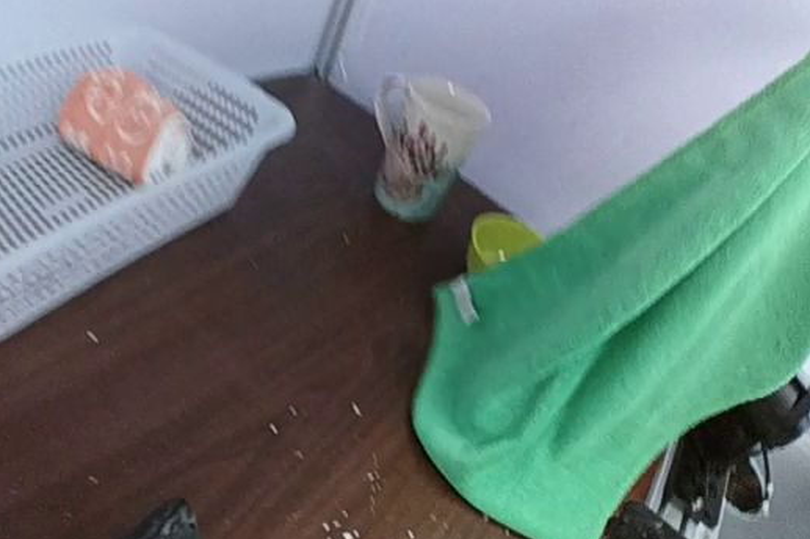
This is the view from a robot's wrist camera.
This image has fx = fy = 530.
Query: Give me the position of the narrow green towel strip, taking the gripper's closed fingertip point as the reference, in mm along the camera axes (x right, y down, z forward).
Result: (168, -33, 184)
